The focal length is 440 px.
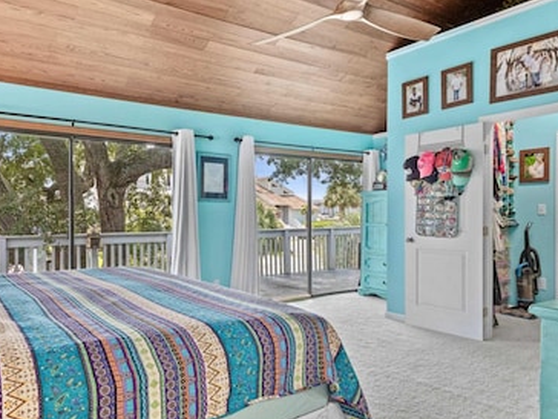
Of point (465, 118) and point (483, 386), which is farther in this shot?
point (465, 118)

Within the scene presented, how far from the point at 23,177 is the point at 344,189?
4.50m

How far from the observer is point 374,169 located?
6.41 meters

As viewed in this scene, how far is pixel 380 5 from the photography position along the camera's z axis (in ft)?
13.9

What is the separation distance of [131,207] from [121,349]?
13.6 ft

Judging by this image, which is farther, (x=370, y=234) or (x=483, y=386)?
(x=370, y=234)

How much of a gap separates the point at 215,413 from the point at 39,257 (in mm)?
3824

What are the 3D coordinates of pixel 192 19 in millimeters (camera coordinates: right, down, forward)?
(-748, -1601, 3679)

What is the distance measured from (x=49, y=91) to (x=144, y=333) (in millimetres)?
3376

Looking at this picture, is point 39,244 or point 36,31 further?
point 39,244

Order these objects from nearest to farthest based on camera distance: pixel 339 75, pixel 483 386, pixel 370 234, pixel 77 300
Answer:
pixel 77 300, pixel 483 386, pixel 339 75, pixel 370 234

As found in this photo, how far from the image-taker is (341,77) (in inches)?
202

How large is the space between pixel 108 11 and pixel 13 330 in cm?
290

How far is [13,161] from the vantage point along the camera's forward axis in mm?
4189

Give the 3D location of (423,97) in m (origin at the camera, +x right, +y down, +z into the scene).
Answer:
(1.33, -1.06, 4.55)

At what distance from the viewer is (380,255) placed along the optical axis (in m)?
5.82

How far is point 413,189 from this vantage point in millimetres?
4540

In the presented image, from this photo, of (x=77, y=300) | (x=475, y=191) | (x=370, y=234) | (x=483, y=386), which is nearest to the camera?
(x=77, y=300)

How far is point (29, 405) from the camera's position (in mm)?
953

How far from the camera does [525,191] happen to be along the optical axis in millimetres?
5413

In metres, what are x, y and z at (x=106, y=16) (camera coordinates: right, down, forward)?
(-1.38, -1.54, 3.36)

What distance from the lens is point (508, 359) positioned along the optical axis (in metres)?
3.57

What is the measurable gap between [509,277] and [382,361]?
2600 mm
